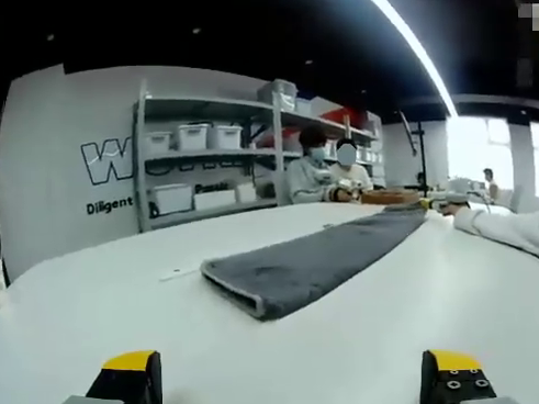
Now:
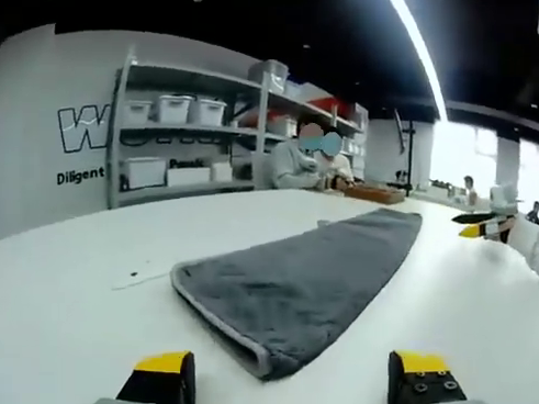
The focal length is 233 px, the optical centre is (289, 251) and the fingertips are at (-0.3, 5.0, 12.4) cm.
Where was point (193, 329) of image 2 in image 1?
[219, 300]
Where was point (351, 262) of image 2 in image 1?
[346, 251]
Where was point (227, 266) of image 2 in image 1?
[248, 257]
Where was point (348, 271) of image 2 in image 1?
[341, 256]
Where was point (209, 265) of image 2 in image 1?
[231, 259]
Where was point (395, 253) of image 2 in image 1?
[389, 241]
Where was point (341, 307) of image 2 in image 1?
[327, 278]
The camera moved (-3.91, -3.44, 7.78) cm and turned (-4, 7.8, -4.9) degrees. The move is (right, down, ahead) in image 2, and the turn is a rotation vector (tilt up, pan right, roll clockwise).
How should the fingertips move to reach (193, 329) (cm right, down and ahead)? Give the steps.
Same point in image 1: (219, 300)
Lens distortion: too large to triangulate
Depth by eye ≈ 16.1 cm
Right of the camera ≈ -7.4 cm
Down from the camera ≈ 6.0 cm
From the fingertips = (right, down, depth) - fingertips = (-7.4, 6.0, 16.1) - (-0.3, 5.0, 12.4) = (-7.1, 1.0, 3.7) cm
Is that point where the fingertips would close? no
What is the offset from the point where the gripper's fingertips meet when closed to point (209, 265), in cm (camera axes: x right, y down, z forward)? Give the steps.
Same point in image 1: (231, 259)
Lens distortion: small
Without the rotation = (231, 259) rotated by (4, -7.8, 4.9) degrees = (196, 236)
Shift in y = 236 - 265 = -29 px
Pixels from centre = 236 - 251 = -15 px
Depth = (focal length × move down - pixels from centre × move ahead) / shift = (233 × (-3.44) - (-15) × 7.78) / (-29) = (-801.52 - (-116.7)) / (-29) = -684.82 / (-29) = 23.6 cm
Right of the camera ≈ -8.5 cm
Down from the camera ≈ 1.4 cm
From the fingertips = (right, down, depth) - fingertips = (-8.5, 1.4, 23.6) - (-0.3, 5.0, 12.4) = (-8.2, -3.6, 11.2) cm
Is that point where the fingertips would close? no
